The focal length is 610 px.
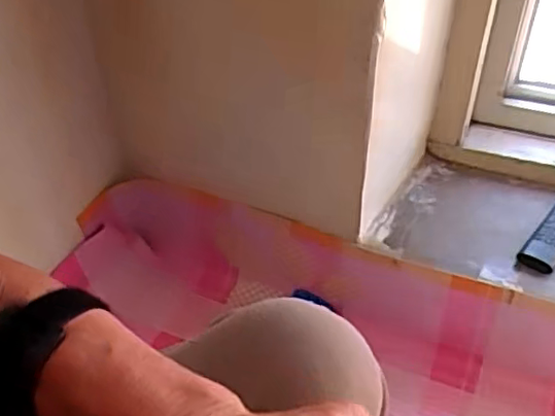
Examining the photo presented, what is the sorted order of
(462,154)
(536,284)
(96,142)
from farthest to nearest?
(96,142) → (462,154) → (536,284)

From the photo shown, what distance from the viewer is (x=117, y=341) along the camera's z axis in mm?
279

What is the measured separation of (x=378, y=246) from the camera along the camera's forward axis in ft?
2.54

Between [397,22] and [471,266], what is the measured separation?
0.42 metres

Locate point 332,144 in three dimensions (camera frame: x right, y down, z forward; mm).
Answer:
(76, -89, 857)

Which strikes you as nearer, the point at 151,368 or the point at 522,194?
the point at 151,368

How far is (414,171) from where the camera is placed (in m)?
0.89

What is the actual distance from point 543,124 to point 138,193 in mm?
598

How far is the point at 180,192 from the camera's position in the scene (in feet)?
2.83

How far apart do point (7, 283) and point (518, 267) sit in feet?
2.02

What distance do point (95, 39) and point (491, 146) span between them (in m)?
0.58

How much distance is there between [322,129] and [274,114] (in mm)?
78

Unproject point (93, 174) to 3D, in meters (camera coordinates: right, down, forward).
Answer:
(-0.313, -0.057, 1.026)

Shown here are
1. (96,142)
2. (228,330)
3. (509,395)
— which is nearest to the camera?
(228,330)

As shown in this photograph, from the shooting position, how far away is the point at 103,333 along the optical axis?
0.918 ft

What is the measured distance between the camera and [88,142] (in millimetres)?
975

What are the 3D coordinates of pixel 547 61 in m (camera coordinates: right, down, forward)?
(0.433, -0.236, 0.991)

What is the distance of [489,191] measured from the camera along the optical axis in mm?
874

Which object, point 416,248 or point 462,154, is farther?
point 462,154

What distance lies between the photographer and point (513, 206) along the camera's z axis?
0.84 m

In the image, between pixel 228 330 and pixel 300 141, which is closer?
pixel 228 330

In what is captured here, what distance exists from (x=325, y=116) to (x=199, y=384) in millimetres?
615

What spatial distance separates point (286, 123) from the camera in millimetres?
886
